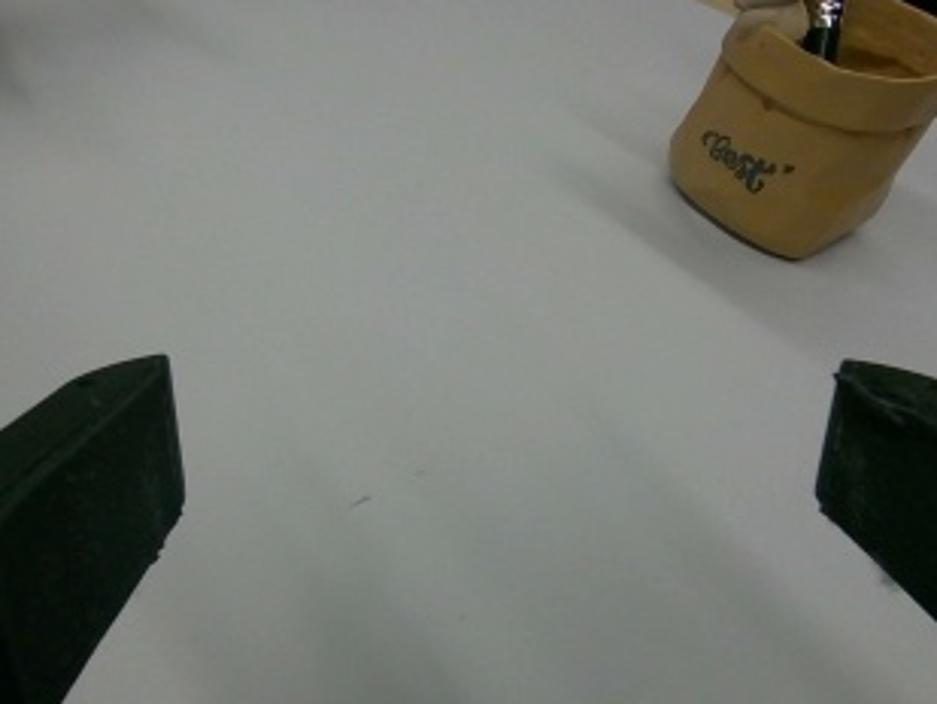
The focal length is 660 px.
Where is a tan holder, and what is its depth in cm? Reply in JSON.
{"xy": [802, 128], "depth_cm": 22.5}
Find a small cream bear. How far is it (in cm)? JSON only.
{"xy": [780, 10], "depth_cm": 22.2}
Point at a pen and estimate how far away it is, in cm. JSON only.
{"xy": [823, 19], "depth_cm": 23.9}
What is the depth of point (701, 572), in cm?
17.4
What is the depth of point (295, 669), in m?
0.155
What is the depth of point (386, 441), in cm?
19.7
